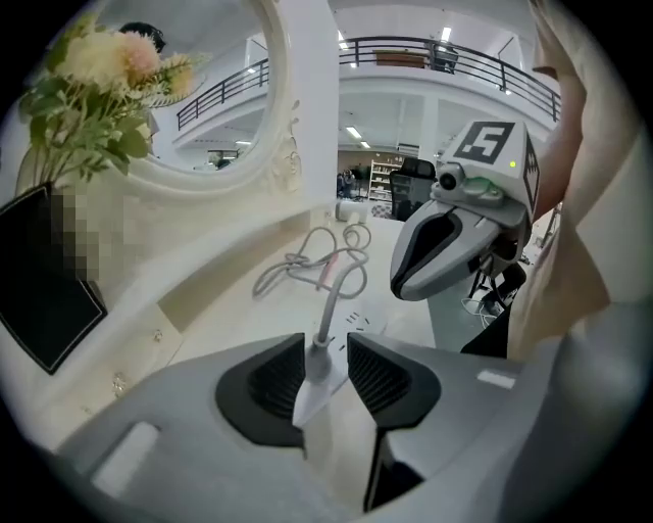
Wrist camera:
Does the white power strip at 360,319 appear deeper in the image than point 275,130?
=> No.
